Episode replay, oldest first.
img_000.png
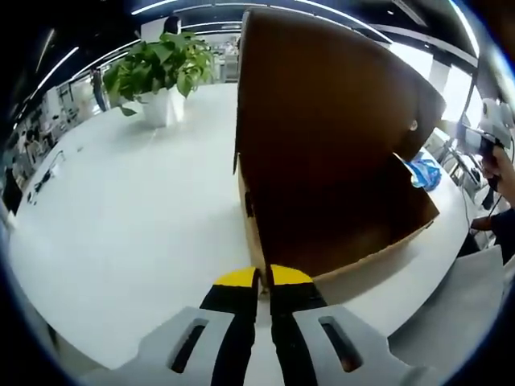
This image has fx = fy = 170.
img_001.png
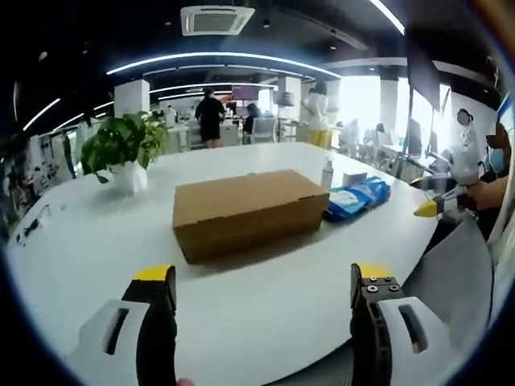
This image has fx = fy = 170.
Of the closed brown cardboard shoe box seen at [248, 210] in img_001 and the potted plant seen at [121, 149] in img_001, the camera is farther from the potted plant.
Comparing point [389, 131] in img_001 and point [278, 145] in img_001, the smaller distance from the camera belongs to point [278, 145] in img_001.
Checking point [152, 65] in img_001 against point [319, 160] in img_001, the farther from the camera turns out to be point [152, 65] in img_001.
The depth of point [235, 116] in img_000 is 49.3 cm.
